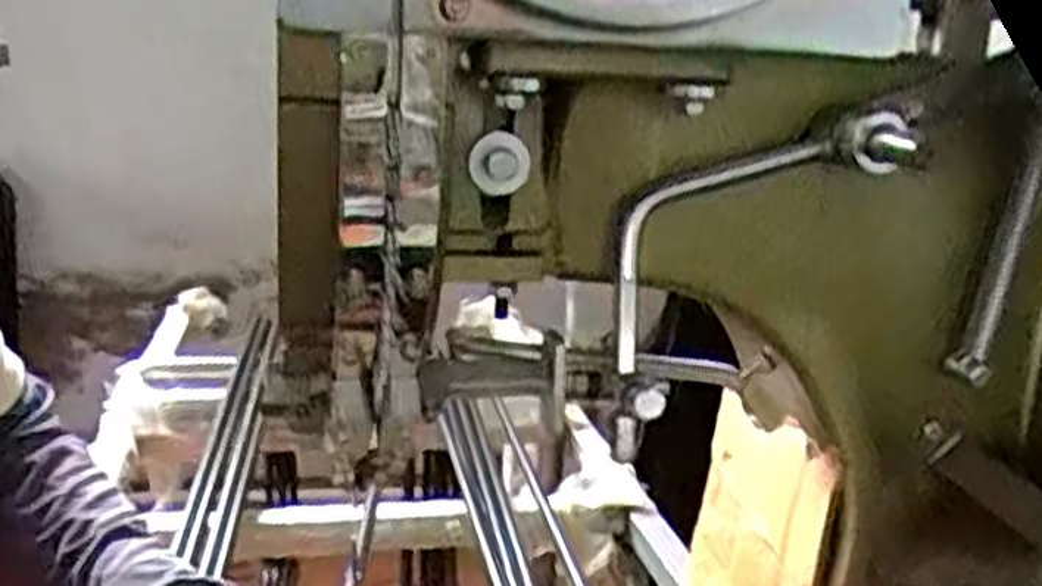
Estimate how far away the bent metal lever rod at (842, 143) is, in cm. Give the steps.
Edges: (616, 358), (913, 130)
True size ~ 18.2 cm
Apparent size = sqrt((913 - 616)**2 + (358 - 130)**2) = 374 px
Focal length ~ 1100 px
Distance from the camera = focal length * true size / apparent size = 1100 * 18.2 / 374 = 53.5 cm
